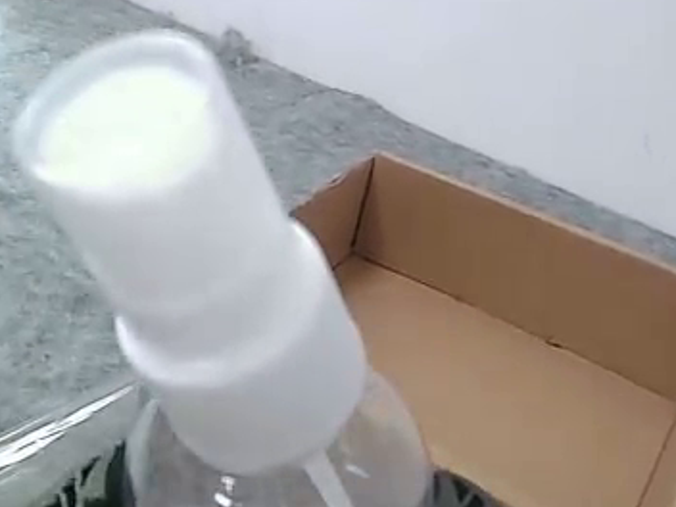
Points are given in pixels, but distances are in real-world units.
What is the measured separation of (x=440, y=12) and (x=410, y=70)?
45 millimetres

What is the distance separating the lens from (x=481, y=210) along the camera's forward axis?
0.392 meters

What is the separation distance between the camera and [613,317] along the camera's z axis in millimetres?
382

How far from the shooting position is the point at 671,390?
38.4 centimetres

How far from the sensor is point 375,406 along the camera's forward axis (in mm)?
115

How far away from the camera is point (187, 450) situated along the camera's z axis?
0.110 meters

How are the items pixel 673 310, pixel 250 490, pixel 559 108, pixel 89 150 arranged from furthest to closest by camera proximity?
1. pixel 559 108
2. pixel 673 310
3. pixel 250 490
4. pixel 89 150

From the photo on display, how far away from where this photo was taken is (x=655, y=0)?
49.1 cm

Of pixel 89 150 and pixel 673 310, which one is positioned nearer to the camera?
pixel 89 150

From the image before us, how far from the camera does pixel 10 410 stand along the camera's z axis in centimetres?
31.6

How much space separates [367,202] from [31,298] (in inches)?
6.44

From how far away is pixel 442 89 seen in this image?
1.902 ft

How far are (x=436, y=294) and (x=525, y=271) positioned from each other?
4.7cm

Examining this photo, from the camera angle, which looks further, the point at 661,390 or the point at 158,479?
the point at 661,390

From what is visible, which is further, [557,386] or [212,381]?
[557,386]

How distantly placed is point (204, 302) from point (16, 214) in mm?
378

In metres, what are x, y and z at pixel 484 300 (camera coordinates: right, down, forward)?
(0.069, 0.022, 0.412)

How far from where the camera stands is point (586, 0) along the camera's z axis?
1.672 ft

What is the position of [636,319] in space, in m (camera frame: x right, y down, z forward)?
(0.127, 0.029, 0.377)

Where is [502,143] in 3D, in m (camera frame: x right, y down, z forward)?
(0.104, -0.070, 0.566)

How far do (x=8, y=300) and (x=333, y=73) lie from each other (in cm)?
32.0

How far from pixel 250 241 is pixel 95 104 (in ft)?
0.064

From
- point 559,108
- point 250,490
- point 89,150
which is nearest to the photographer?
point 89,150
